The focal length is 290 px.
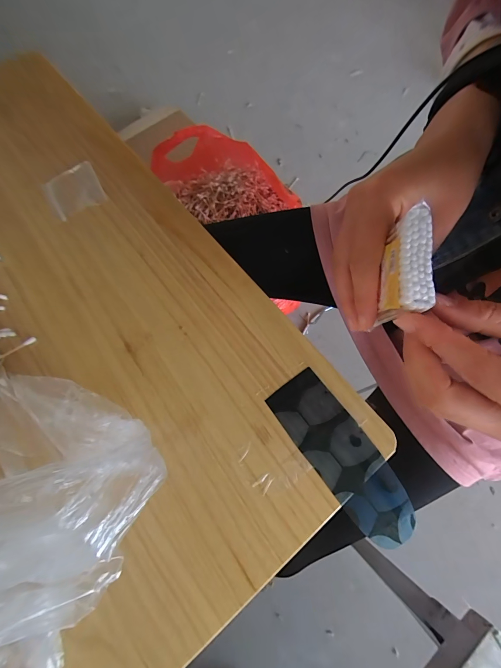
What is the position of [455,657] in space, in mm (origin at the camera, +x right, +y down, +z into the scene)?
(205, 323, 293)

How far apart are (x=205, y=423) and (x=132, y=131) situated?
1.243 m

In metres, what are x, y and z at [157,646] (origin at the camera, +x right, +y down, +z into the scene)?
(-0.075, 0.252, 0.236)

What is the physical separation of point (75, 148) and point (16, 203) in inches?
4.56

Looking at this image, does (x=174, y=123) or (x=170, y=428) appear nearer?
(x=170, y=428)

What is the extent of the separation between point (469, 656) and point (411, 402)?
0.806ft

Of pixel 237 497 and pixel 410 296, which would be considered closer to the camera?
pixel 410 296

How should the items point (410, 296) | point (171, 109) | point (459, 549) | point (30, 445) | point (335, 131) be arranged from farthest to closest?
point (335, 131), point (171, 109), point (459, 549), point (30, 445), point (410, 296)

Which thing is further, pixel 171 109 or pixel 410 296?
pixel 171 109

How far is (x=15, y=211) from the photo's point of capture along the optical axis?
0.380 m

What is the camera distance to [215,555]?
0.259m

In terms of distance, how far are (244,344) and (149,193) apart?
246 millimetres

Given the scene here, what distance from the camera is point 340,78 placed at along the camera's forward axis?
132.3cm

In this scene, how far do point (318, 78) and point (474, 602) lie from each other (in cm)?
185.8

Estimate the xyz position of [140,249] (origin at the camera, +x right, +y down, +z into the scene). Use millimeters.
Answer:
(-135, -104, 360)

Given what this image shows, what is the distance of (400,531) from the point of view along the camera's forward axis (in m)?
0.273

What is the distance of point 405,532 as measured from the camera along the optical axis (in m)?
0.272

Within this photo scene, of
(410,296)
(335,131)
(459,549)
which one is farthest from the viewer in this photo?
(335,131)

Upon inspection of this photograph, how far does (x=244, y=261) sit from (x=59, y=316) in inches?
9.85

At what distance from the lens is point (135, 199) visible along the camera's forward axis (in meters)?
0.387

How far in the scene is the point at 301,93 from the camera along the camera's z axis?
129.3 centimetres

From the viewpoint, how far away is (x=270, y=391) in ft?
1.001

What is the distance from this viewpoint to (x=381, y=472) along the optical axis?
28.4 cm
